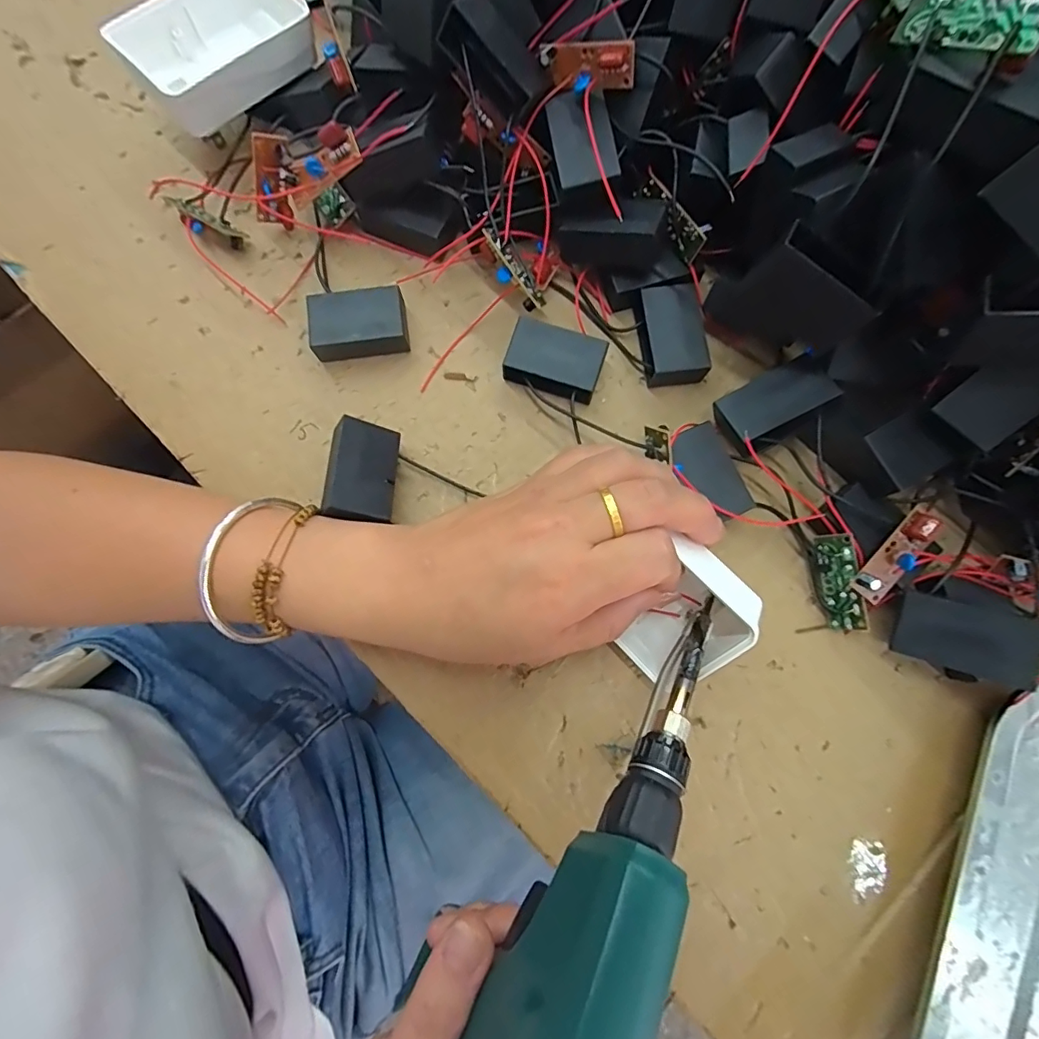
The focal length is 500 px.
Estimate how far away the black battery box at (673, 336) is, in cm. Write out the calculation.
Edges: (664, 285), (681, 385)
Real span: about 5.2 cm
Span in pixels = sqrt((681 - 664)^2 + (385 - 285)^2) = 101 px
Distance = focal length * real span / span in pixels = 500 * 5.2 / 101 = 25.7 cm
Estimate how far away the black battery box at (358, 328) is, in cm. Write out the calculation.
Edges: (307, 329), (406, 318)
Real span: about 5.2 cm
Span in pixels = sqrt((406 - 307)^2 + (329 - 318)^2) = 100 px
Distance = focal length * real span / span in pixels = 500 * 5.2 / 100 = 26.0 cm
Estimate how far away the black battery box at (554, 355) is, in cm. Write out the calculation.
Edges: (508, 346), (600, 374)
Real span: about 4.9 cm
Span in pixels = sqrt((600 - 508)^2 + (374 - 346)^2) = 96 px
Distance = focal length * real span / span in pixels = 500 * 4.9 / 96 = 25.5 cm
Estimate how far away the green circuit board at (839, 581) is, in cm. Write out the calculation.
Edges: (829, 534), (846, 632)
Real span: about 4.7 cm
Span in pixels = sqrt((846 - 829)^2 + (632 - 534)^2) = 99 px
Distance = focal length * real span / span in pixels = 500 * 4.7 / 99 = 23.7 cm
